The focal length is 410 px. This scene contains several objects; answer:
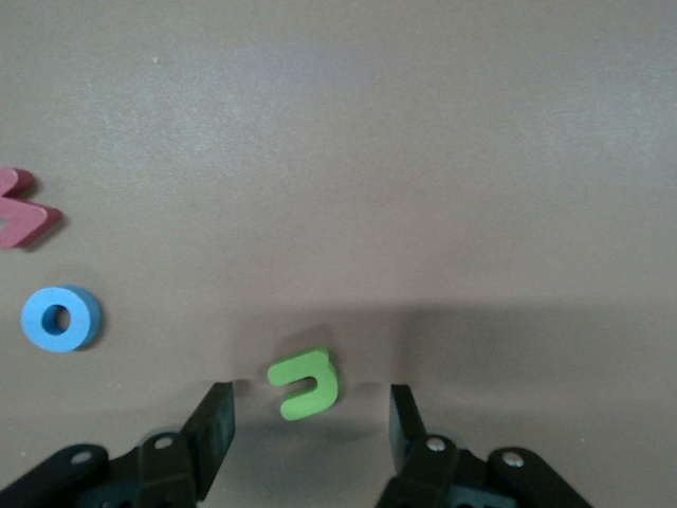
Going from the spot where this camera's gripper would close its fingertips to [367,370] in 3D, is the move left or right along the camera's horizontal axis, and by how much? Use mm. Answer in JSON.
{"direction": "right", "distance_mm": 21}

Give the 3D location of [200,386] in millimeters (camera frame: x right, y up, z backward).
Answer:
(-56, -52, -162)

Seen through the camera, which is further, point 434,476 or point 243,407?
point 243,407

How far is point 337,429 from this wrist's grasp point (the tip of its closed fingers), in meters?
0.014

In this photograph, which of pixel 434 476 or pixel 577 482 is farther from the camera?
pixel 577 482

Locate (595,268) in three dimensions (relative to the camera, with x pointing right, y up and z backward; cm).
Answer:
(10.1, -0.5, -16.2)

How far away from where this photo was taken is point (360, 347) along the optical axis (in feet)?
0.531

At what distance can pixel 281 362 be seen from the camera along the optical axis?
0.514ft

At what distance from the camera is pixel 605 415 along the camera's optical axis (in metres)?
0.165

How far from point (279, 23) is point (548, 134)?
0.112m

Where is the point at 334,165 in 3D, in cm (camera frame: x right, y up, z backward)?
(-0.2, 3.5, -15.7)

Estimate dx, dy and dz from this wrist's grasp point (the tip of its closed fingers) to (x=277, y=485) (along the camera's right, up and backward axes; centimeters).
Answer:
(-1.5, -3.3, -0.1)

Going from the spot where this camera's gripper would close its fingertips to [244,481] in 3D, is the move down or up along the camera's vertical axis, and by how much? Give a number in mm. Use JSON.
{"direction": "down", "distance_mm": 31}

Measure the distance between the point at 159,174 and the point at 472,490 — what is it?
0.147m

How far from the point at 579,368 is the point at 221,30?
0.193m

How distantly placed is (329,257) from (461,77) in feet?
0.282

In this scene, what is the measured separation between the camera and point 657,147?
0.523 feet

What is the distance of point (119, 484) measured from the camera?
4.10 inches

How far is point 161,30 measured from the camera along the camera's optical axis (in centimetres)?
15.3

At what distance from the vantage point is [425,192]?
159 millimetres

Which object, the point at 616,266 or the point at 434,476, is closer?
the point at 434,476

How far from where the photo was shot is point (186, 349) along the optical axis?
0.527 feet

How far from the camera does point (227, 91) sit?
0.155 meters

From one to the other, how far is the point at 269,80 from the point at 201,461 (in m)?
0.133
